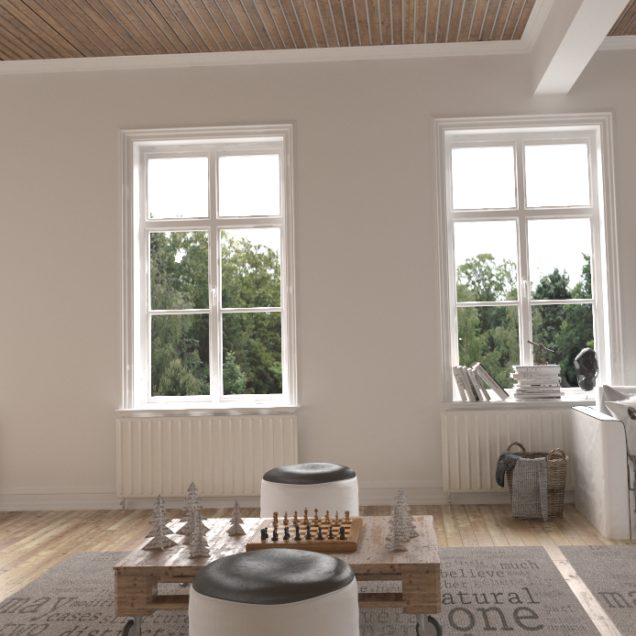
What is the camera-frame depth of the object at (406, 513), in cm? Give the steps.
Edge pixels: (397, 495), (413, 531)
Physical span across the view ≈ 16.9 cm
Apparent span = √((413 - 397)² + (531 - 495)²) = 39 px
Focal length ≈ 810 px
Distance from the camera = focal length · physical span / apparent span = 810 · 16.9 / 39 = 351.0 cm
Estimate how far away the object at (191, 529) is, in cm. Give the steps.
Edge pixels: (195, 509), (185, 543)
Physical span across the view ≈ 14.2 cm
Apparent span = √((195 - 185)² + (543 - 509)²) = 35 px
Distance from the camera = focal length · physical span / apparent span = 810 · 14.2 / 35 = 328.6 cm
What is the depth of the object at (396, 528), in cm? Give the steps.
Edge pixels: (398, 507), (389, 551)
Physical span across the view ≈ 17.4 cm
Apparent span = √((398 - 389)² + (551 - 507)²) = 45 px
Distance from the camera = focal length · physical span / apparent span = 810 · 17.4 / 45 = 313.2 cm
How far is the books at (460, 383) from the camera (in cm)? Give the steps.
Edge pixels: (455, 366), (464, 401)
Physical span across the view ≈ 24.9 cm
Apparent span = √((464 - 455)² + (401 - 366)²) = 36 px
Distance from the camera = focal length · physical span / apparent span = 810 · 24.9 / 36 = 560.2 cm
